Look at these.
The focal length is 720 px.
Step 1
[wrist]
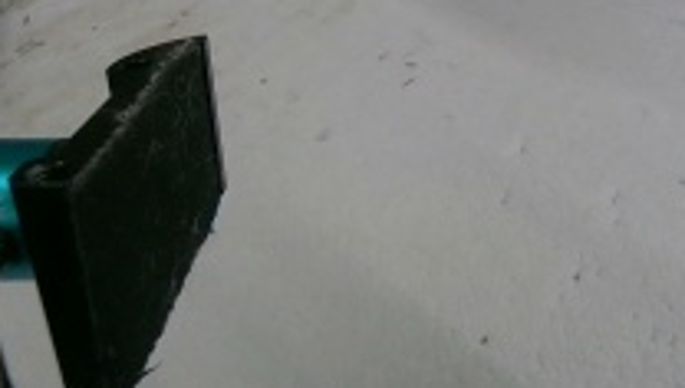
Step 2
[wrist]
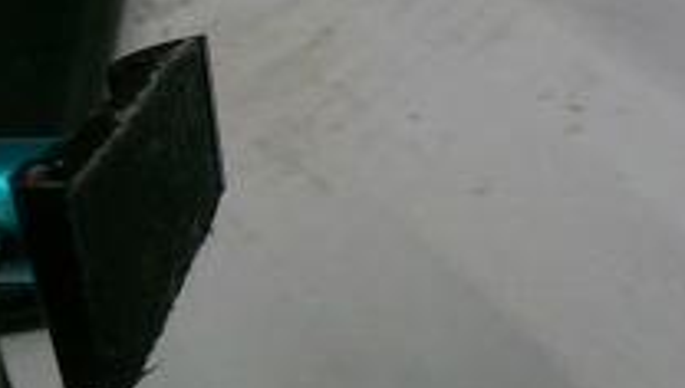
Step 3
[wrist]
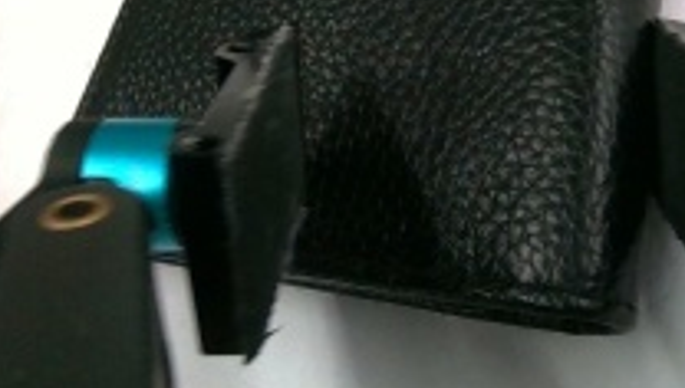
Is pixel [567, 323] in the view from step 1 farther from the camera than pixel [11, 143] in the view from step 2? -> yep
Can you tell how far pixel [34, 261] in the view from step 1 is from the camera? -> 7.8 centimetres
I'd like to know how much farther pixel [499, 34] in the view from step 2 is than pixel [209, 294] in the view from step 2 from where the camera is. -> 4.0 centimetres
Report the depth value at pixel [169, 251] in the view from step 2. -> 9.7 centimetres
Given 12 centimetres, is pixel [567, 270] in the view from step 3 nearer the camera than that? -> yep
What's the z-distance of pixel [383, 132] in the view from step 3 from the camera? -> 9.5 centimetres
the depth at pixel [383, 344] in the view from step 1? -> 16.2 centimetres
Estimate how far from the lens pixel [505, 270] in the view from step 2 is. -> 16.9 centimetres
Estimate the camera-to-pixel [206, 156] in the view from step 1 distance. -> 11.4 centimetres
